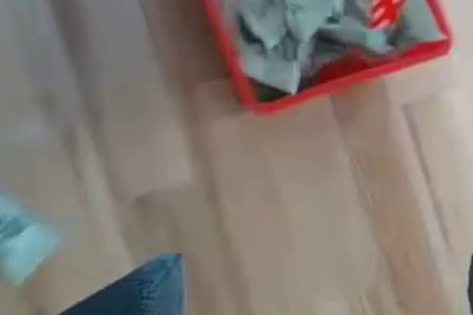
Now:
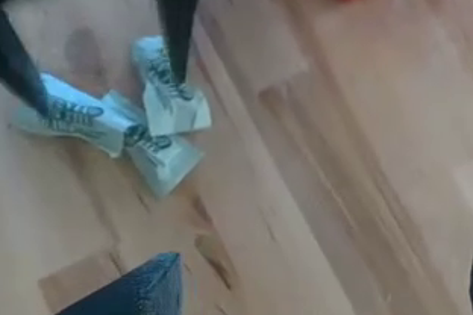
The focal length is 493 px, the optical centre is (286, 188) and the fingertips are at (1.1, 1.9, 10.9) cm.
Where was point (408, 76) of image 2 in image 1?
[297, 201]
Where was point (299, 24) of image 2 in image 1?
[193, 125]
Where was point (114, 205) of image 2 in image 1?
out of view
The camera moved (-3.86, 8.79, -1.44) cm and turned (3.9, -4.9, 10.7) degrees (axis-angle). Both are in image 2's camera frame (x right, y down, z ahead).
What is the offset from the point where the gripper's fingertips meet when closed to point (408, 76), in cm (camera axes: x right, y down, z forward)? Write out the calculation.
Same point in image 1: (297, 201)
Lens distortion: small
Without the rotation = (297, 201) rotated by (-3.9, 4.9, -10.7) degrees = (345, 228)
Parallax in y = 228 - 76 = 152 px
Pixels from centre = 228 - 188 = 40 px
Depth = (focal length · move down - pixels from centre · move ahead) / parallax = (493 · 8.79 - 40 · (-1.44)) / 152 = (4333.47 - (-57.6)) / 152 = 4391.07 / 152 = 28.9 cm
Right of the camera = (x - centre x) · depth / focal length = (408 - 286) · 28.9 / 493 = 7.2 cm
Down from the camera = (y - centre y) · depth / focal length = (76 - 188) · 28.9 / 493 = -6.6 cm
From the fingertips = (right, down, depth) - fingertips = (7.2, -6.6, 28.9) - (1.1, 1.9, 10.9) = (6.1, -8.5, 18.0) cm
Between the fingers? no
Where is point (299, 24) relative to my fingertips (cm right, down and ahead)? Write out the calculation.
Same point in image 1: (193, 125)
Lens distortion: small
Without the rotation = (193, 125) rotated by (-3.9, 4.9, -10.7) degrees = (229, 173)
Parallax in y = 173 - 24 = 149 px
Pixels from centre = 173 - 188 = -15 px
Depth = (focal length · move down - pixels from centre · move ahead) / parallax = (493 · 8.79 - (-15) · (-1.44)) / 149 = (4333.47 - 21.6) / 149 = 4311.87 / 149 = 28.9 cm
Right of the camera = (x - centre x) · depth / focal length = (299 - 286) · 28.9 / 493 = 0.8 cm
Down from the camera = (y - centre y) · depth / focal length = (24 - 188) · 28.9 / 493 = -9.6 cm
From the fingertips = (right, down, depth) - fingertips = (0.8, -9.6, 28.9) - (1.1, 1.9, 10.9) = (-0.3, -11.5, 18.0) cm
Between the fingers? no
